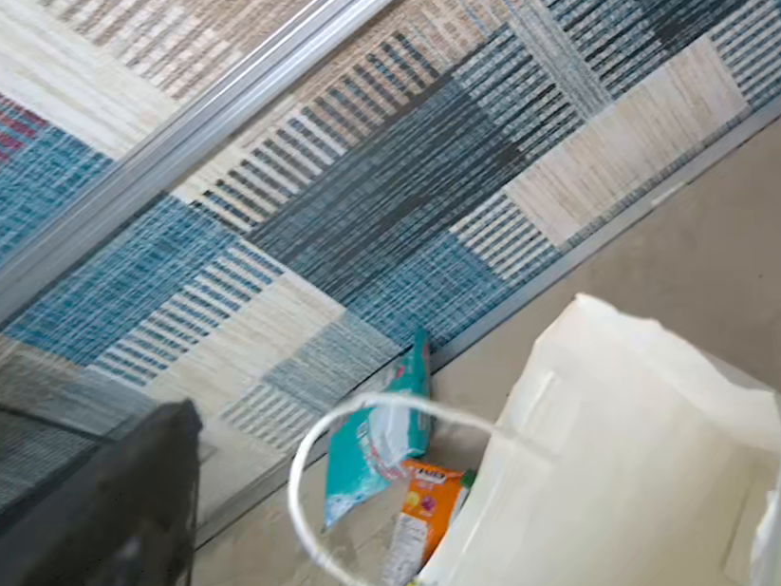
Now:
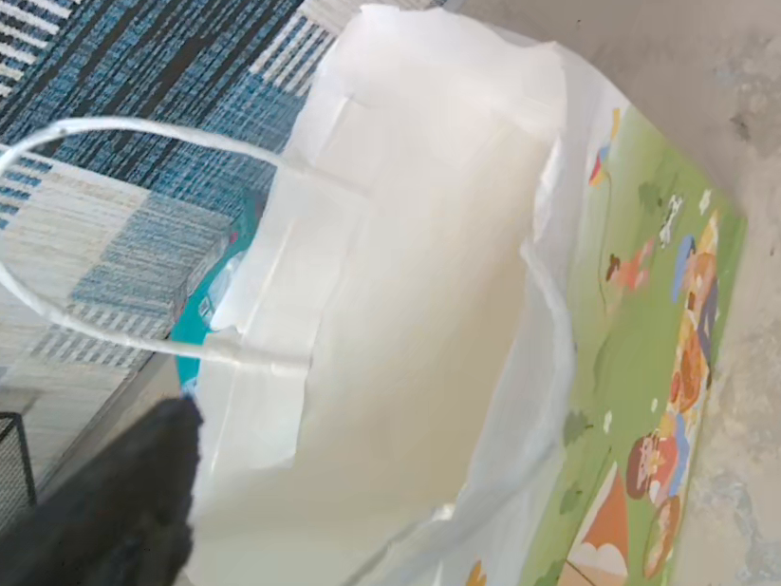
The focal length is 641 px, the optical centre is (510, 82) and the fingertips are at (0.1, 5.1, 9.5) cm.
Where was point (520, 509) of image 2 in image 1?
out of view
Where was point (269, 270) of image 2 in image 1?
[470, 532]
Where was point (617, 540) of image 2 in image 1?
out of view
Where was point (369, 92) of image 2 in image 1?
[571, 366]
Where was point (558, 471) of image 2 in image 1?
out of view
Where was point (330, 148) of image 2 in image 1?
[534, 417]
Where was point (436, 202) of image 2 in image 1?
[603, 479]
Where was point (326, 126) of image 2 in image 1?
[534, 397]
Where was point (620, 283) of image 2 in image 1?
out of view
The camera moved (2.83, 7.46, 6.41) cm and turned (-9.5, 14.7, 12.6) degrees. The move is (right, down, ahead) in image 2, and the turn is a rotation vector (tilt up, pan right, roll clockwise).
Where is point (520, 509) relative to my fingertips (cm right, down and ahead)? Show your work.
In image 1: out of view, so can't triangulate
Depth by eye ≈ 22.1 cm
Right of the camera ≈ 0.4 cm
Down from the camera ≈ 13.7 cm
From the fingertips = (right, down, depth) - fingertips = (0.4, 13.7, 22.1) - (0.1, 5.1, 9.5) = (0.3, 8.6, 12.6) cm
Would the fingertips close on that exact spot? no
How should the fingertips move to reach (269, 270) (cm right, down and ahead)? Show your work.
In image 1: (470, 532)
Lens distortion: small, but non-square pixels can throw off triangulation
Depth by eye ≈ 27.2 cm
Right of the camera ≈ -10.2 cm
Down from the camera ≈ 7.4 cm
From the fingertips = (right, down, depth) - fingertips = (-10.2, 7.4, 27.2) - (0.1, 5.1, 9.5) = (-10.3, 2.3, 17.7) cm
Would the fingertips close on that exact spot? no
